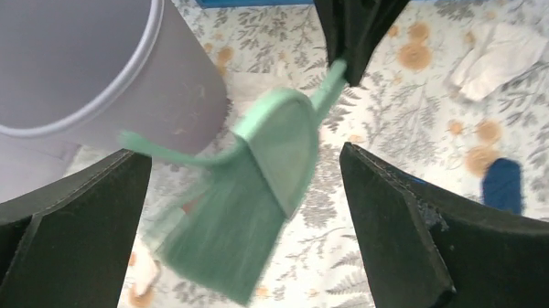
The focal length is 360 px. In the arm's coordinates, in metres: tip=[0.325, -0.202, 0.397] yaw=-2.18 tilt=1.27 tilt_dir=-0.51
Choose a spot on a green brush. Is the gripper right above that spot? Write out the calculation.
Green brush: at (252, 186)
Spot straight below the gripper: (274, 175)
Gap right in the image ≈ -0.010 m
Gap up in the image ≈ -0.008 m
Image right, in the arm's axes = (cos(yaw), sin(yaw)) = (cos(-2.18), sin(-2.18)) = (-0.572, -0.820)
Image up, in the arm's axes = (-sin(yaw), cos(yaw)) = (0.820, -0.572)
Move = gap right × image right + gap up × image up = -0.010 × (-0.572, -0.820) + (-0.008) × (0.820, -0.572) = (-0.001, 0.013) m
Target = tip + move = (0.325, -0.202) + (-0.001, 0.013) = (0.324, -0.189) m
Length of the move = √((-0.001)² + 0.013²) = 0.013 m
Lined up (within 0.02 m)? 0.013 < 0.02, so yes
